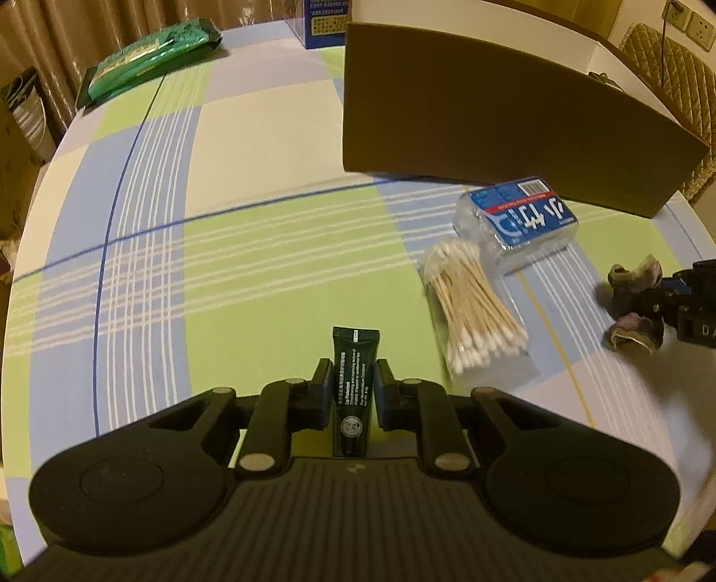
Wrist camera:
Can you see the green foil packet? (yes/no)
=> yes
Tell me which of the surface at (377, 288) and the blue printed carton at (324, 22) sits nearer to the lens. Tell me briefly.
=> That would be the surface at (377, 288).
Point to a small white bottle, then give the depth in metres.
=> I can't spot any small white bottle.
